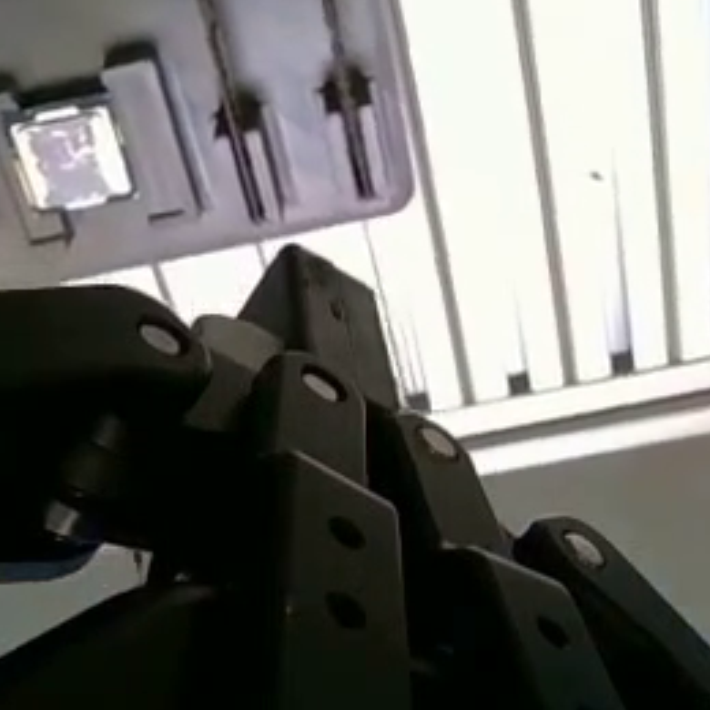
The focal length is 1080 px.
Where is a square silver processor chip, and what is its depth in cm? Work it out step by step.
Location: (69, 151)
Edges: (19, 170), (122, 145)
Size in pixels = sqrt((122 - 19)^2 + (170 - 145)^2) = 106 px
Physical size: about 3.6 cm
Depth = focal length * physical size / size in pixels = 1080 * 3.6 / 106 = 36.7 cm
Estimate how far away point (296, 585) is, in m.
0.082
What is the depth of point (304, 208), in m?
0.369
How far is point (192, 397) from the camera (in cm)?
11.1
